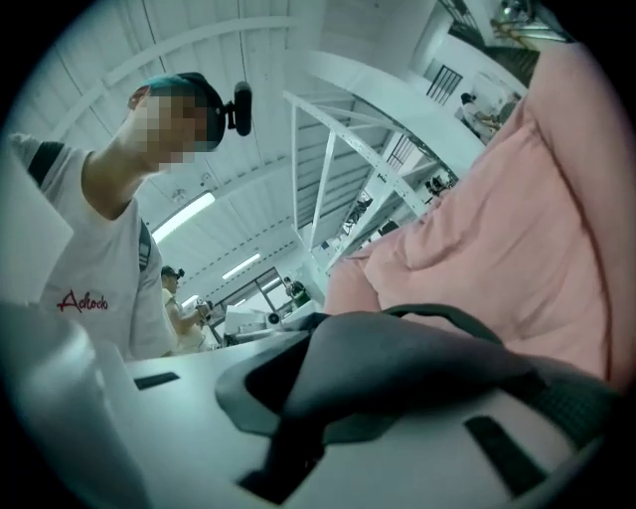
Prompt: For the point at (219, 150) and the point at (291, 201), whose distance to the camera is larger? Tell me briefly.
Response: The point at (291, 201), it's more distant.

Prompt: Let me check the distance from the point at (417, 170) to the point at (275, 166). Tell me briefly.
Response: My estimate is 7.3 feet.

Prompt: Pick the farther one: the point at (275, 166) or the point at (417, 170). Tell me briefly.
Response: The point at (275, 166), I'd say.

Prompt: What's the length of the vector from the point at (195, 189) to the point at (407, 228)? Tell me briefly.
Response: It comes to 8.4 feet.

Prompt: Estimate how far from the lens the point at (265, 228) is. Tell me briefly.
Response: The camera is 12.5 feet from the point at (265, 228).

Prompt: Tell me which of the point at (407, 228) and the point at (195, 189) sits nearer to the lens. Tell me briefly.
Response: The point at (407, 228), I think.

